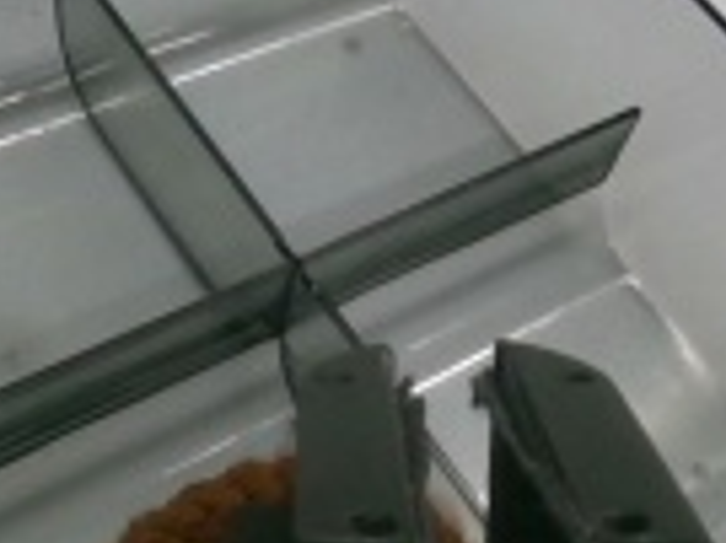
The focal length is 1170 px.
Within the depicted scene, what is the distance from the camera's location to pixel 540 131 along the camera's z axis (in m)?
0.19

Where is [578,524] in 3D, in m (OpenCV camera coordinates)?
(0.014, 0.017, 0.076)

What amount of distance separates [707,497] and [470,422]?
3.6 cm

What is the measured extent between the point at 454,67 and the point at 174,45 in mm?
47

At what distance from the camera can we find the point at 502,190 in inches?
6.34

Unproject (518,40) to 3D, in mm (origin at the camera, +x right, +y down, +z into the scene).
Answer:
(24, -36, 187)

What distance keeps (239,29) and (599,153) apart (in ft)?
0.21

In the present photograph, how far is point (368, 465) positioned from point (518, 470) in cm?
1.1

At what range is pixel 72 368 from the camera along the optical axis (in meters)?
0.13

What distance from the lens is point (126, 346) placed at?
131mm

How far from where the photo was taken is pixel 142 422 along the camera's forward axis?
151mm

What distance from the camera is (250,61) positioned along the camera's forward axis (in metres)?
0.19

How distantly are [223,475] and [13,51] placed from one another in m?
0.07

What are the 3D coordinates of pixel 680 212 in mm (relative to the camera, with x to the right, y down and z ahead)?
(46, -8, 172)

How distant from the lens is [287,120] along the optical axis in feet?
0.62

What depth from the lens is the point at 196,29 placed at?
19.4cm

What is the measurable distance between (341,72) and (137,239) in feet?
0.17

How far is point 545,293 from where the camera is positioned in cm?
17.9
